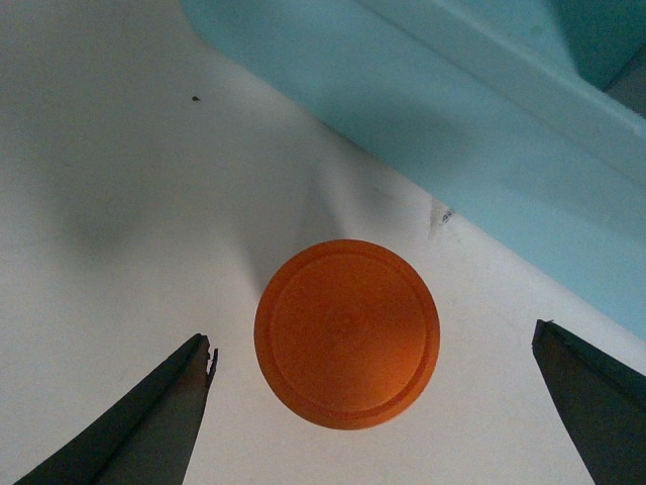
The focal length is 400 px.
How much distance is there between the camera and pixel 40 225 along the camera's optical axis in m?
0.174

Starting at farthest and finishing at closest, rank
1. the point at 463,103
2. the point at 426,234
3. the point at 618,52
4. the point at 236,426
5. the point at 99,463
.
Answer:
the point at 618,52
the point at 426,234
the point at 236,426
the point at 463,103
the point at 99,463

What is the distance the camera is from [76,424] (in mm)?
160

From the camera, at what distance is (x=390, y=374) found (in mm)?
97

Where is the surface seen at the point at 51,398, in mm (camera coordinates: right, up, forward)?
(-110, -61, 161)

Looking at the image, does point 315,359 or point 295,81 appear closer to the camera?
point 315,359

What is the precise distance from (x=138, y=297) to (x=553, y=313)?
189 mm

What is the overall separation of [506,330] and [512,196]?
0.069m

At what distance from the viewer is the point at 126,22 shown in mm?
199

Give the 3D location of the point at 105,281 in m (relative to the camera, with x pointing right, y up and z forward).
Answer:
(-0.094, -0.015, 0.172)

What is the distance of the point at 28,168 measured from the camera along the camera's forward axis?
179mm

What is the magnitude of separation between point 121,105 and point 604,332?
0.830 feet

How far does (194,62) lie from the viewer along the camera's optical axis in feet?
0.648

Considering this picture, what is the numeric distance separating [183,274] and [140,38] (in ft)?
0.396

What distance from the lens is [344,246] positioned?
0.108 m

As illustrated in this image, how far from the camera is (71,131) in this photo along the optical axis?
184mm

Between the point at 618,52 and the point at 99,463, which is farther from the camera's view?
the point at 618,52

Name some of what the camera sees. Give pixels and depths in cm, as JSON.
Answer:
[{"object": "orange cylinder", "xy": [346, 334], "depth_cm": 9.9}]
